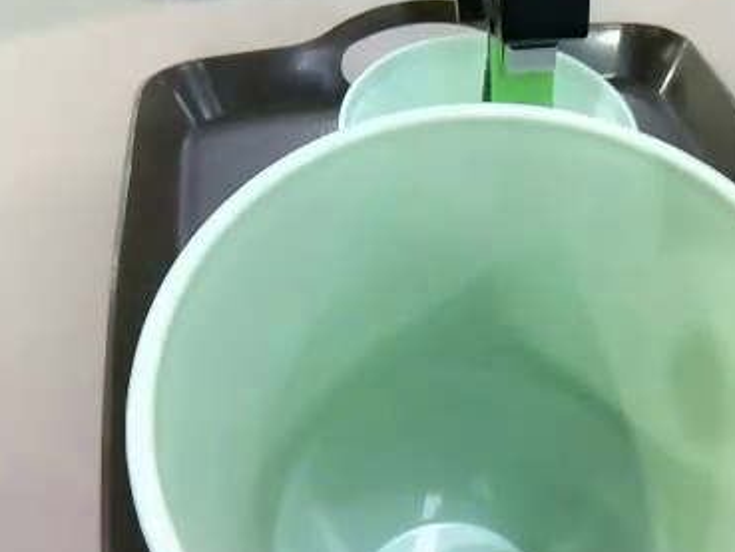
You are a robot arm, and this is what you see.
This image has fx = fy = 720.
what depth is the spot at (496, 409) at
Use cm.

It's roughly 15.7 cm from the lens.

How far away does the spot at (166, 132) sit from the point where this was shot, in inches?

I'd estimate 13.1 in.

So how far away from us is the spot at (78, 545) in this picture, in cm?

It's about 22.5 cm away.

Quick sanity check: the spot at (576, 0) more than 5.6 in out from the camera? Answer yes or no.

Yes.

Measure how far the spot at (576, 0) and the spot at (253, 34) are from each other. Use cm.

The distance is about 24.8 cm.

